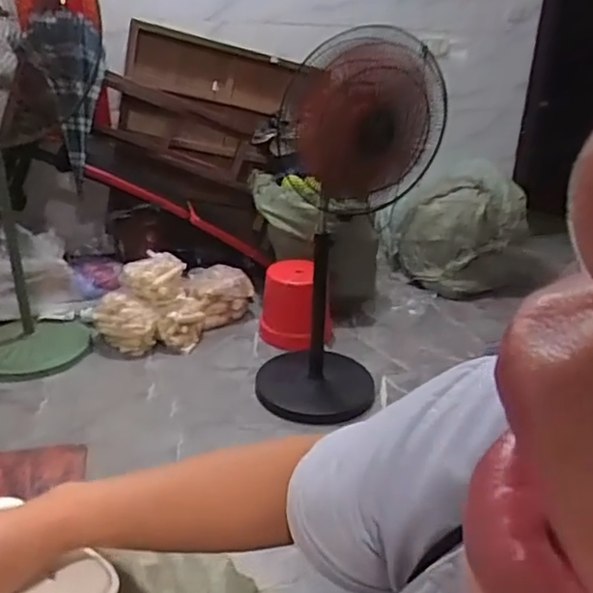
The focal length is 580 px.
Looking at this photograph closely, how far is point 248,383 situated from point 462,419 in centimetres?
189.0

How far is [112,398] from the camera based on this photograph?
1.987 metres

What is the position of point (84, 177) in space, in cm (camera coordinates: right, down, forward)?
(-93.1, -52.4, 255.1)

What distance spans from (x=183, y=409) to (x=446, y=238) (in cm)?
159.2

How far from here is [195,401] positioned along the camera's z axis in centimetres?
201.4

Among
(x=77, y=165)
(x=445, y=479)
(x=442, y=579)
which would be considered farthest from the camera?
(x=77, y=165)

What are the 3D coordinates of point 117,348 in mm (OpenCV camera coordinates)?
(-710, 205, 2301)

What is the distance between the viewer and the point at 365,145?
1778 millimetres

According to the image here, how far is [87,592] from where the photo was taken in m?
0.430

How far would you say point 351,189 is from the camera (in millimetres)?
1952

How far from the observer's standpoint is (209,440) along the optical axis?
1834 millimetres

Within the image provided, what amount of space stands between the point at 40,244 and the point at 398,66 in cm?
177.8

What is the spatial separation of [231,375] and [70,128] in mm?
1233

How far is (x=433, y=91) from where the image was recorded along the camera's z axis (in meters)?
1.611

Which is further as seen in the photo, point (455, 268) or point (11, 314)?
point (455, 268)

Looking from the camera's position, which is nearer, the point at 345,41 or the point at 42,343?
the point at 345,41

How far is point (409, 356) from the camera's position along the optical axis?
94.10 inches

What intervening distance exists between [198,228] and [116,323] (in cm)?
69.0

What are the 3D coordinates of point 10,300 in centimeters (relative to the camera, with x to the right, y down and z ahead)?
(-118.8, 1.8, 241.0)

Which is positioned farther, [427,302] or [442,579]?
[427,302]

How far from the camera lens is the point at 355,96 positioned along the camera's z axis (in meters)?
1.560

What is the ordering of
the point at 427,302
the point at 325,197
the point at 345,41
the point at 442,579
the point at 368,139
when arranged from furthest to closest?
the point at 427,302, the point at 325,197, the point at 368,139, the point at 345,41, the point at 442,579

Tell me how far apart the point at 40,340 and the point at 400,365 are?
1.415 metres
